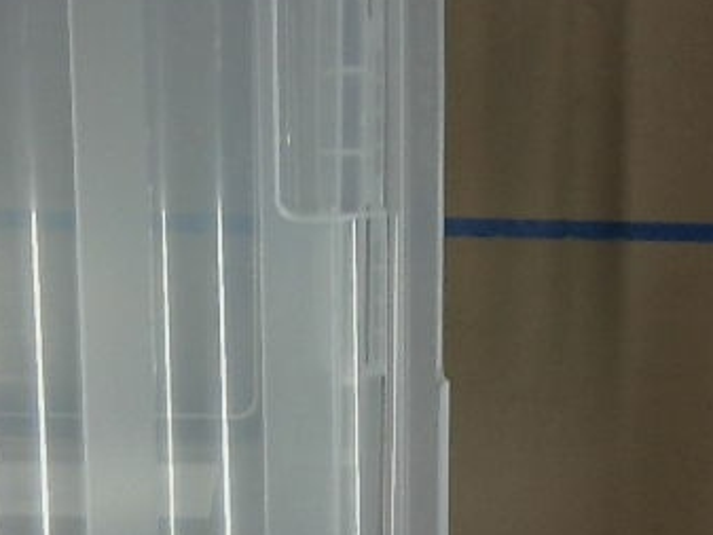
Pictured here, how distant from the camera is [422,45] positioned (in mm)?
313

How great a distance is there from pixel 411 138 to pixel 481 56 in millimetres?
194

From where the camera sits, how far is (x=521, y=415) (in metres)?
0.523

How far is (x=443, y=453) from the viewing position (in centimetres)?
33.6

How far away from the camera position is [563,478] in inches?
20.83

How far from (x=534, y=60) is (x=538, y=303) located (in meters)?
0.124

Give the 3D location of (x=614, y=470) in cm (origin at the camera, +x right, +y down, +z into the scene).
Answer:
(13.5, 10.7, 53.0)

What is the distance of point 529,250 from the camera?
0.511 meters

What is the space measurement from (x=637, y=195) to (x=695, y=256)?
0.044 m

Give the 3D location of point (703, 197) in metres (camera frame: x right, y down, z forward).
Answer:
(0.176, -0.036, 0.511)

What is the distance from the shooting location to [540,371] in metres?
0.520

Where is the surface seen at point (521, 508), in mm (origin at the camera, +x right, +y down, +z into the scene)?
(87, 128, 531)

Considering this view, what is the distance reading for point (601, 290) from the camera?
51.6cm

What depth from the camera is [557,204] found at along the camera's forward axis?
0.508 m

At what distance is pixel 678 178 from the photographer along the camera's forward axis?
20.04 inches

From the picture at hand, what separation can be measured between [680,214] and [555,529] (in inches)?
7.01

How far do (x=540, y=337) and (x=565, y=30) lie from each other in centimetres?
15.6
